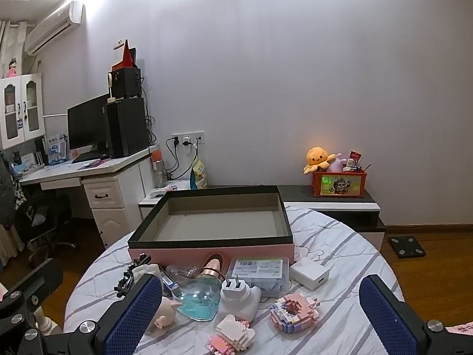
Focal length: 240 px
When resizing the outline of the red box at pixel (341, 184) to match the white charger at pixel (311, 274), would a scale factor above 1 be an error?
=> yes
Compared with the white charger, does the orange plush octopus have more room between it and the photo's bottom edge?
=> yes
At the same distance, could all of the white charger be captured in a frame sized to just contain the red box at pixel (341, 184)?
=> yes
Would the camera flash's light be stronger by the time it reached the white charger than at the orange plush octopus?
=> yes
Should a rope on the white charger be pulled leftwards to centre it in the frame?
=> yes
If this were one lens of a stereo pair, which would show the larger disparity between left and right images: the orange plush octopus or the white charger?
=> the white charger
